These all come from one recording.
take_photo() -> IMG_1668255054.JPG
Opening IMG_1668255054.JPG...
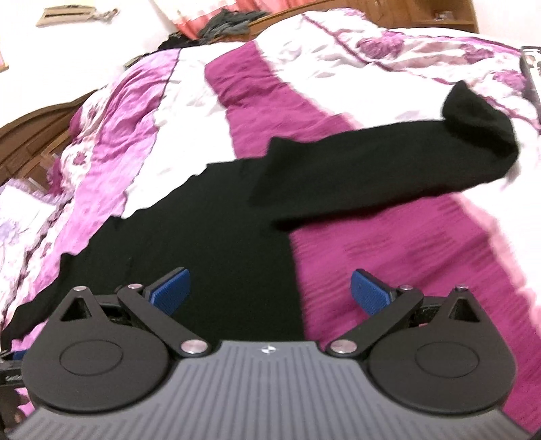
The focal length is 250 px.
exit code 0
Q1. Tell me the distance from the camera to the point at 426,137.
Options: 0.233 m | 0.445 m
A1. 0.233 m

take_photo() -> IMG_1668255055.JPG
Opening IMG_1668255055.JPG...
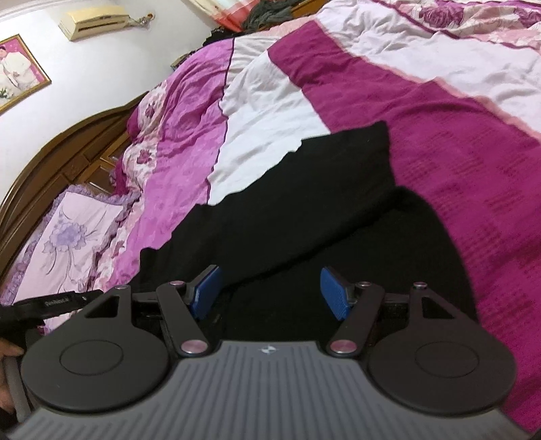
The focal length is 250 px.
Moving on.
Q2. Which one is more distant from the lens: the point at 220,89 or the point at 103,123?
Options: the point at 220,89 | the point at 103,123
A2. the point at 103,123

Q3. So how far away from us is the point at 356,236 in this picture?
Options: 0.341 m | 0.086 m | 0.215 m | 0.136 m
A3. 0.215 m

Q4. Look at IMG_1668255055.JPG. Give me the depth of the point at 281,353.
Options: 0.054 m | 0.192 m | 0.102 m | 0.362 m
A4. 0.054 m

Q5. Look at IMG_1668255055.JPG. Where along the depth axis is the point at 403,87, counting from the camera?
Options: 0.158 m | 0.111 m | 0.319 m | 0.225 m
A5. 0.319 m

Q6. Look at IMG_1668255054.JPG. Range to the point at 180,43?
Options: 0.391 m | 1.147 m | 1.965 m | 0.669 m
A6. 1.965 m

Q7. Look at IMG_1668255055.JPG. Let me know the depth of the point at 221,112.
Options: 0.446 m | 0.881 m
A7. 0.881 m

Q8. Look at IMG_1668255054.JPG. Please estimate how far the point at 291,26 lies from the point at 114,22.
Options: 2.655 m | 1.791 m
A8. 2.655 m

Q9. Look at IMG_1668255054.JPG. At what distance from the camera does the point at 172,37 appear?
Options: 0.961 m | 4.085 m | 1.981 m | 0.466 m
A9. 1.981 m

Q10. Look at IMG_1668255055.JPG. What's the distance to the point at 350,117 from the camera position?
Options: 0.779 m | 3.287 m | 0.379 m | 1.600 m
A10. 0.379 m

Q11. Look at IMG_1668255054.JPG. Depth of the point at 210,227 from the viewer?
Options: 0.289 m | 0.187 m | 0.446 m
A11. 0.289 m

